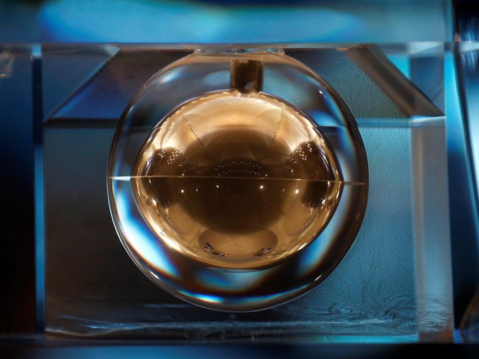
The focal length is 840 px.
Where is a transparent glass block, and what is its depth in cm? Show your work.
Position in the image: (339, 303)
Edge pixels: (46, 213), (447, 204)
Apparent size = sqrt((447 - 46)^2 + (213 - 204)^2) = 401 px
Real size: about 6.2 cm
Depth = focal length * real size / apparent size = 840 * 6.2 / 401 = 13.0 cm
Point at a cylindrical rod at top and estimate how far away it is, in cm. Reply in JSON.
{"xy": [246, 75], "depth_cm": 12.1}
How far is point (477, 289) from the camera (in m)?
0.127
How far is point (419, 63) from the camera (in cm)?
12.8
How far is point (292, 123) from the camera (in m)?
0.116
